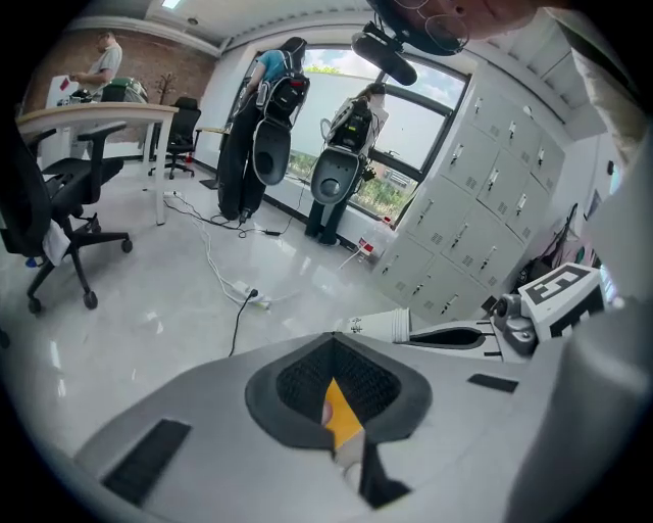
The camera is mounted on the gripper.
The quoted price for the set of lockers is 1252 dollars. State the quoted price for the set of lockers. The quoted price for the set of lockers is 1252 dollars.
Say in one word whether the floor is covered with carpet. No
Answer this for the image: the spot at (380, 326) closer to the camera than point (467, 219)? Yes
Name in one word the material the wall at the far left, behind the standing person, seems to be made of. Brick
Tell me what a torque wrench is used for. Tightening fasteners to a set torque.
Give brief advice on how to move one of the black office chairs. Roll it gently, avoiding the cables.
